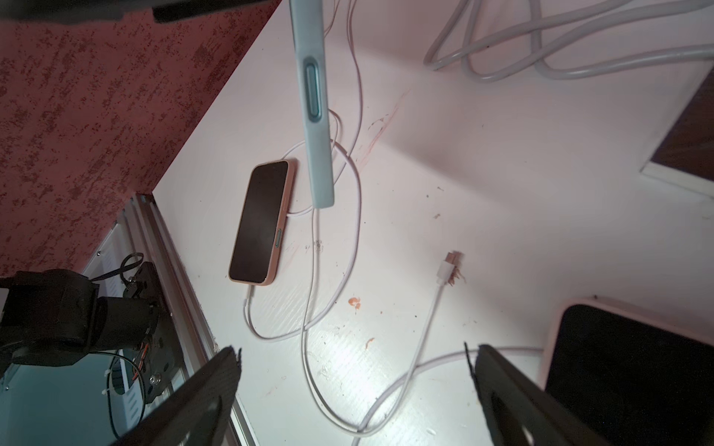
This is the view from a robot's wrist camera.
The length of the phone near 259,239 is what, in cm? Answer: 14.8 centimetres
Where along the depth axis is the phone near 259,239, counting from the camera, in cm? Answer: 30.6 centimetres
